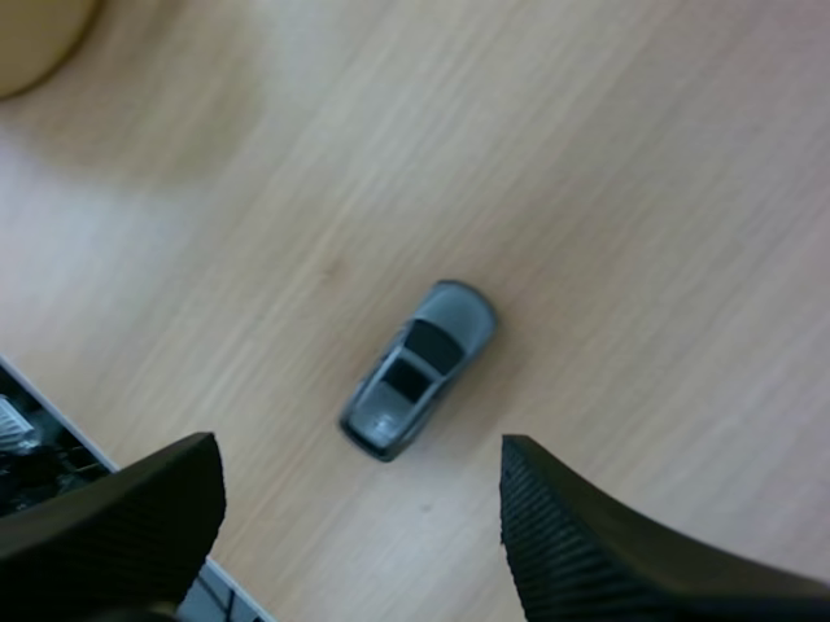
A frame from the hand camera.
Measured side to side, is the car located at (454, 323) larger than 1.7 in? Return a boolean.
False
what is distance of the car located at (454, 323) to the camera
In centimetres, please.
~17.1 cm
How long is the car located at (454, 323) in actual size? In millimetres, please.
~68 mm
